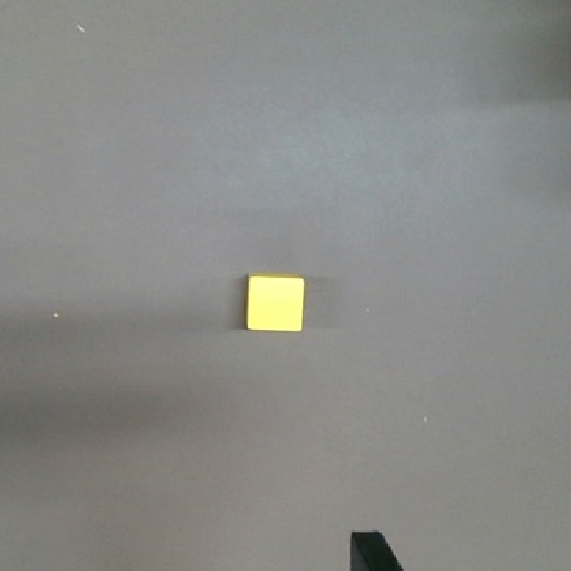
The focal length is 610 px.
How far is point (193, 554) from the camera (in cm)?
65.7
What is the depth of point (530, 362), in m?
0.610
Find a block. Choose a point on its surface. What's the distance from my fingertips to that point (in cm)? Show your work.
Where the fingertips would meet: at (171, 544), depth ≈ 16.4 cm
Block: at (273, 303), depth ≈ 56.0 cm
Ahead = object depth - fingertip depth = 56.0 - 16.4 = 39.6 cm
Right of the fingertips ≈ 6.7 cm
Down from the fingertips ≈ -7.7 cm
Total distance = √(ahead² + right² + down²) = √(39.6² + 6.7² + (-7.7)²) = 40.9 cm
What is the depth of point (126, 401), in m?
0.630
